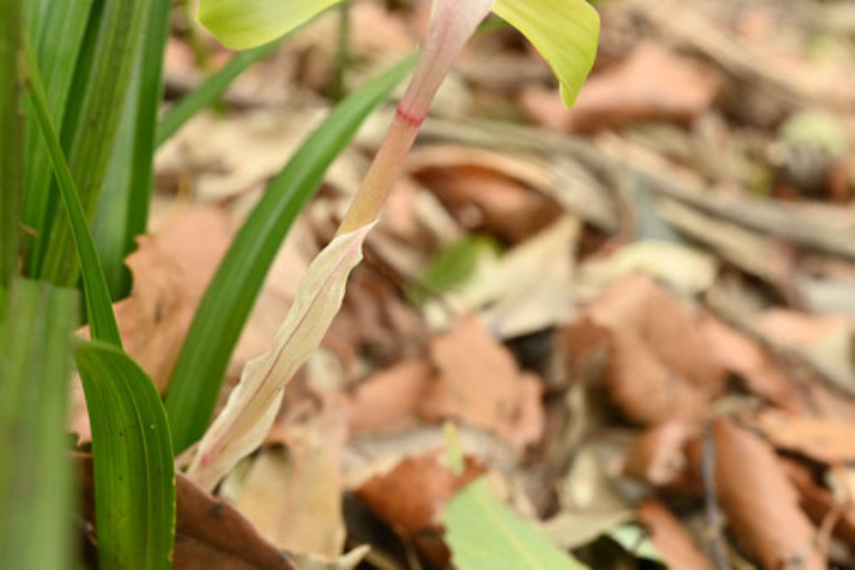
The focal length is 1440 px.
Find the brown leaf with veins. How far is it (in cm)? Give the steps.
Location: (654, 351)
Edges: (609, 286), (698, 416)
Span in the image = sqrt((698 - 609)^2 + (416 - 286)^2) = 158 px
Physical span ≈ 4.6 cm
Distance = focal length * physical span / span in the image = 1440 * 4.6 / 158 = 41.9 cm
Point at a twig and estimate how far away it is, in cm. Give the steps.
Location: (712, 500)
Edges: (705, 421), (720, 569)
Span in the image = sqrt((720 - 705)^2 + (569 - 421)^2) = 149 px
Physical span ≈ 3.5 cm
Distance = focal length * physical span / span in the image = 1440 * 3.5 / 149 = 33.8 cm
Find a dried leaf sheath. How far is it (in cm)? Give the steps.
Location: (277, 362)
Edges: (202, 485), (366, 225)
Span in the image = sqrt((366 - 202)^2 + (485 - 225)^2) = 307 px
Physical span ≈ 5.4 cm
Distance = focal length * physical span / span in the image = 1440 * 5.4 / 307 = 25.3 cm
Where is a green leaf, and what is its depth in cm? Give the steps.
Location: (259, 261)
Edges: (176, 449), (409, 59)
Span in the image = sqrt((409 - 176)^2 + (449 - 59)^2) = 454 px
Physical span ≈ 9.3 cm
Distance = focal length * physical span / span in the image = 1440 * 9.3 / 454 = 29.5 cm
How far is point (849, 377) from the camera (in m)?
0.471
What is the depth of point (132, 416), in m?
0.246
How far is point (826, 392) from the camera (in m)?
0.463
